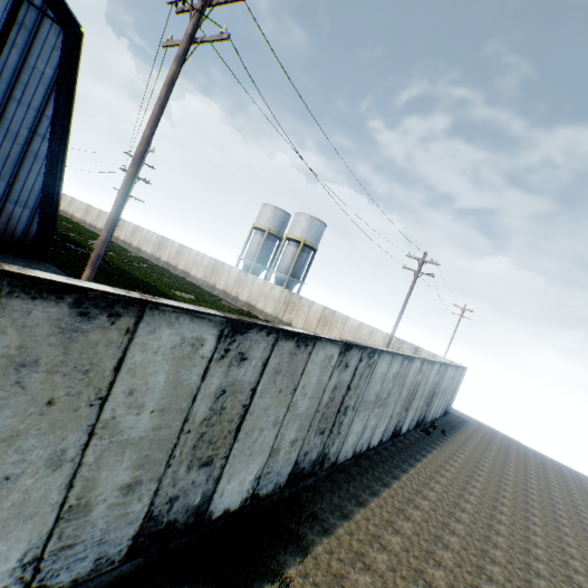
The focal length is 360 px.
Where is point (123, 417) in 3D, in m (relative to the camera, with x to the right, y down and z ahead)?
(-1.84, 1.33, 3.88)

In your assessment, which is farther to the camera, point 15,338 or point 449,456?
point 449,456

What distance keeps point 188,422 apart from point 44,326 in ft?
7.70

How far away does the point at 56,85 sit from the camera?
53.4ft

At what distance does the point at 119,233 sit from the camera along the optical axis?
51.4 meters

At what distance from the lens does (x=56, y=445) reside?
3392 millimetres

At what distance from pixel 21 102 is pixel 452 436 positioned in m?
27.3

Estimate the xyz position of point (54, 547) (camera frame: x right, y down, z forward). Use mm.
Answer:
(-2480, 2610, 3766)

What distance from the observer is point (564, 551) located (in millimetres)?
11622

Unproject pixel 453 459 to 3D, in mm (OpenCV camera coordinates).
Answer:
(7173, 7412, 16425)

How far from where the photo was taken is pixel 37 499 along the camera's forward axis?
11.3ft

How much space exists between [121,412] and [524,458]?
26.7m

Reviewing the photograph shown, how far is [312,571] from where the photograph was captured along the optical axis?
6.43m

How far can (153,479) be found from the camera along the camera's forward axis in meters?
4.56

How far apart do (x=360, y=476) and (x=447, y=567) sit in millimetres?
3042

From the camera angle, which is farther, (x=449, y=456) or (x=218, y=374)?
(x=449, y=456)

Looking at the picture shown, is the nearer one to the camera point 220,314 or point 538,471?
point 220,314

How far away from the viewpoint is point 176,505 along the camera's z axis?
5.11 m

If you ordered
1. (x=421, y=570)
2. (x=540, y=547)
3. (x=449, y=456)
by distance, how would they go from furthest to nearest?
(x=449, y=456) → (x=540, y=547) → (x=421, y=570)

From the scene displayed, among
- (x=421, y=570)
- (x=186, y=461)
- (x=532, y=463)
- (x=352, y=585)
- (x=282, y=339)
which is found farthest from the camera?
(x=532, y=463)

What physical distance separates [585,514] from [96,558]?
20.6 m

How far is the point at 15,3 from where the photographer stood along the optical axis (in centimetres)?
1417

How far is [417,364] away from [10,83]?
67.7 feet
